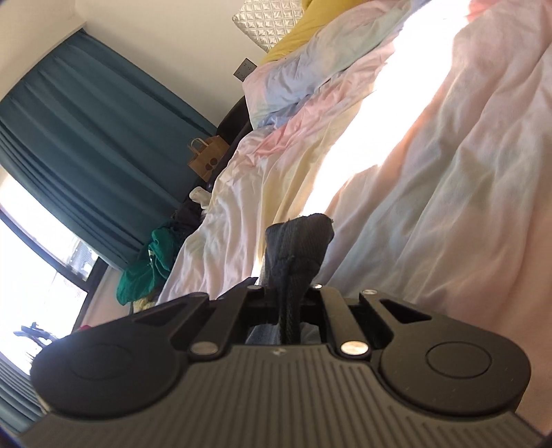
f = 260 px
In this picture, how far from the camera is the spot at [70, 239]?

approximately 1373 millimeters

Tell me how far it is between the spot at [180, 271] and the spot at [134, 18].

approximately 1789 millimeters

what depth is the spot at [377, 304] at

approximately 78 millimeters

